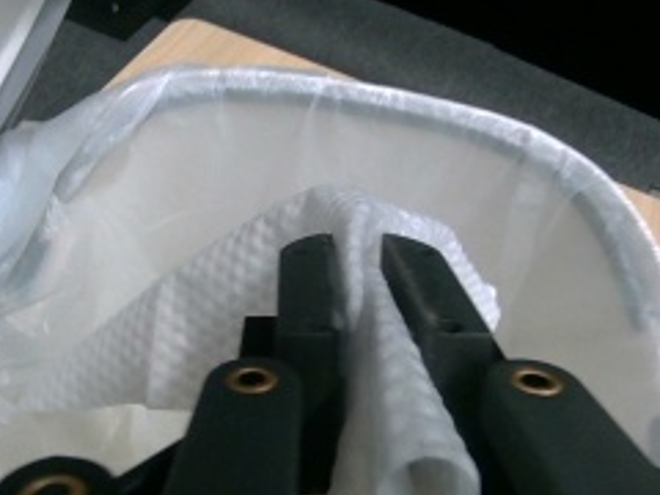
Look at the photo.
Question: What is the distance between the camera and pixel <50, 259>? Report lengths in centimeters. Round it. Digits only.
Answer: 17

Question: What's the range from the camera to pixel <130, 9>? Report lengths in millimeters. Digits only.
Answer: 1642

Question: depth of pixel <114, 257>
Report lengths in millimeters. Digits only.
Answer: 221

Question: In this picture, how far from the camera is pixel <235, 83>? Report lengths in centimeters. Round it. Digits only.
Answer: 22

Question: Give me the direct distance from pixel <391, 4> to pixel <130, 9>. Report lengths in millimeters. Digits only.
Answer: 727

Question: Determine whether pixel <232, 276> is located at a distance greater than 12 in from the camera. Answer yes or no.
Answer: No

